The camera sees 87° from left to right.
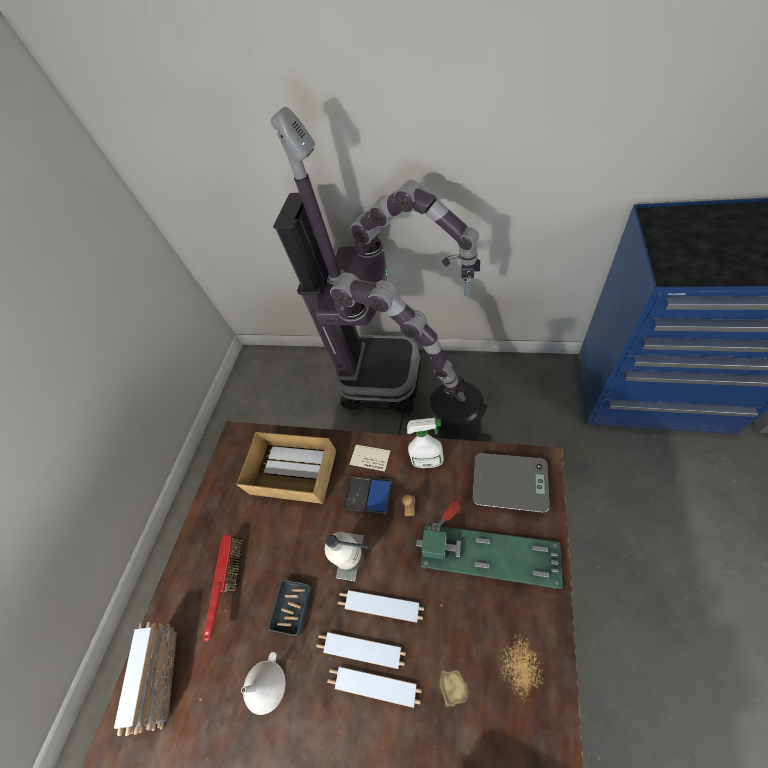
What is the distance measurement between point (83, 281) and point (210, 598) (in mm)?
1435

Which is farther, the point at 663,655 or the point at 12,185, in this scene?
the point at 663,655

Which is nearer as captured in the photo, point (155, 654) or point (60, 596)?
point (155, 654)

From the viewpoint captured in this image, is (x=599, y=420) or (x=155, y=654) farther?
(x=599, y=420)

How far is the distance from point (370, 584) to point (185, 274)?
79.21 inches

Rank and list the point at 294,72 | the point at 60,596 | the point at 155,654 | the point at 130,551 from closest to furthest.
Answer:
the point at 155,654 < the point at 294,72 < the point at 60,596 < the point at 130,551

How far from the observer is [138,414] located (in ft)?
6.770

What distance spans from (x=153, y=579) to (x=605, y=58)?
2.858m

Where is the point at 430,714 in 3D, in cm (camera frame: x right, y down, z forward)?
(11.3, 80.5, 98.7)

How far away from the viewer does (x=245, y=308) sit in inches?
101.28

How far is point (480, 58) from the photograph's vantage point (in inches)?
50.97

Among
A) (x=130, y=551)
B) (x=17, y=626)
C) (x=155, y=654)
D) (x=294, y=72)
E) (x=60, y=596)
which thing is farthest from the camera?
(x=130, y=551)

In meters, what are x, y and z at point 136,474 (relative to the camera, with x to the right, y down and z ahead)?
(-1.264, 0.462, 2.069)

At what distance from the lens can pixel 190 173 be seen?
5.980ft

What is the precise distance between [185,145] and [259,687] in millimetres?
1976

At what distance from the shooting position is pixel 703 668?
153.0cm

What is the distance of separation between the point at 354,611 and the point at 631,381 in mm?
1476

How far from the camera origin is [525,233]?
1.791 metres

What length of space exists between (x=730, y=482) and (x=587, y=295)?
1.077 meters

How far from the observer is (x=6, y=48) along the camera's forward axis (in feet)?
4.706

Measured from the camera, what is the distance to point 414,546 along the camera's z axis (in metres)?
1.206

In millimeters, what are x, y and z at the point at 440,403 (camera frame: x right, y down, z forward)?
(268, 92, 1919)

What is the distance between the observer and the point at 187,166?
70.70 inches
